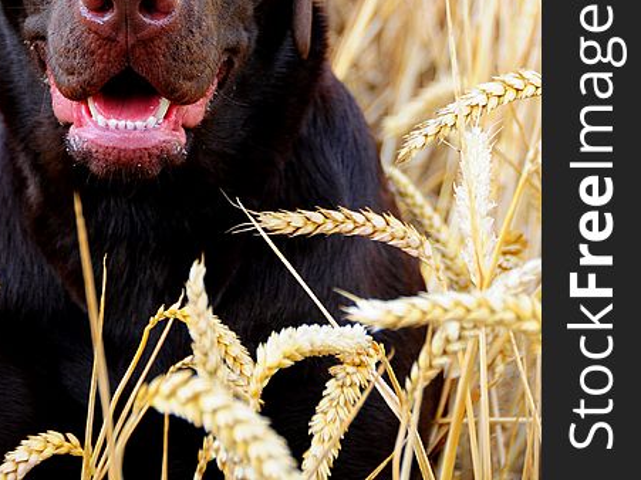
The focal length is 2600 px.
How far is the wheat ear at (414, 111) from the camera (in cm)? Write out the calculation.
Endpoints: (381, 134), (454, 82)
Physical size ≈ 4.4 cm
Size in pixels = sqrt((454 - 381)^2 + (134 - 82)^2) = 90 px
Distance = focal length * physical size / size in pixels = 2600 * 4.4 / 90 = 127.1 cm
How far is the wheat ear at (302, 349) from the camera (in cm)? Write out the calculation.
Endpoints: (248, 393), (381, 348)
Physical size ≈ 4.7 cm
Size in pixels = sqrt((381 - 248)^2 + (393 - 348)^2) = 140 px
Distance = focal length * physical size / size in pixels = 2600 * 4.7 / 140 = 87.3 cm
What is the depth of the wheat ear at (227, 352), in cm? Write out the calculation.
Endpoints: (193, 341), (248, 381)
Physical size ≈ 2.4 cm
Size in pixels = sqrt((248 - 193)^2 + (381 - 341)^2) = 68 px
Distance = focal length * physical size / size in pixels = 2600 * 2.4 / 68 = 91.8 cm
